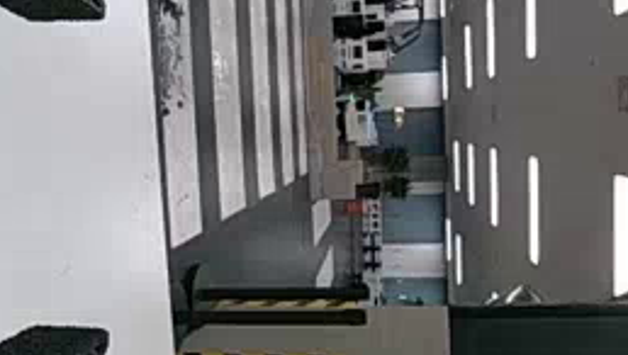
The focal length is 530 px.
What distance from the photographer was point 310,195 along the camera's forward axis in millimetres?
6602

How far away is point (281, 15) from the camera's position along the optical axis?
5.148 m

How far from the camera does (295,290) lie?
8.717ft

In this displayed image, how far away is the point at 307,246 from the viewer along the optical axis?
6362 mm

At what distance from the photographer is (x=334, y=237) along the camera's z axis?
30.370ft

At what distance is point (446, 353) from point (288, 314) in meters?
0.714

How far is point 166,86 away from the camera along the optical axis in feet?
7.996

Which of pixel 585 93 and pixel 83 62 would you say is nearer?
pixel 83 62

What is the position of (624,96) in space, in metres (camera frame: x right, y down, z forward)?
(2.192, -0.578, 3.756)

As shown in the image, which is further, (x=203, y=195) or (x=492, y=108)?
(x=492, y=108)

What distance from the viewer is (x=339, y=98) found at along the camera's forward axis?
924.7cm

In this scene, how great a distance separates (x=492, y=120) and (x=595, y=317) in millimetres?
7415

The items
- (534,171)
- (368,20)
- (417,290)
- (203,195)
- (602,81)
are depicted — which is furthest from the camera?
(417,290)

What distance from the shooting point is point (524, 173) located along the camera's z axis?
664.3 centimetres

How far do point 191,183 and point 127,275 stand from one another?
222.9cm

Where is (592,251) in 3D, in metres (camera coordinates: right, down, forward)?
(2.342, 0.626, 4.488)

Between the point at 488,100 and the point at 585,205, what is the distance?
4.505 metres

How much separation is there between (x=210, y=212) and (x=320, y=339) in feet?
3.133

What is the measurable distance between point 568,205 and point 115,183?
5303mm

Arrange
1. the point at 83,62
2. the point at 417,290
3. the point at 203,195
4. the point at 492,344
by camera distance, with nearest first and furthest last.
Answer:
the point at 83,62, the point at 492,344, the point at 203,195, the point at 417,290

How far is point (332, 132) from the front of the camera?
24.706 ft

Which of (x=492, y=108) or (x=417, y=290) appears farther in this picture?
(x=417, y=290)

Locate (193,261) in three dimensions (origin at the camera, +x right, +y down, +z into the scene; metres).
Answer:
(-0.622, 0.433, 2.717)
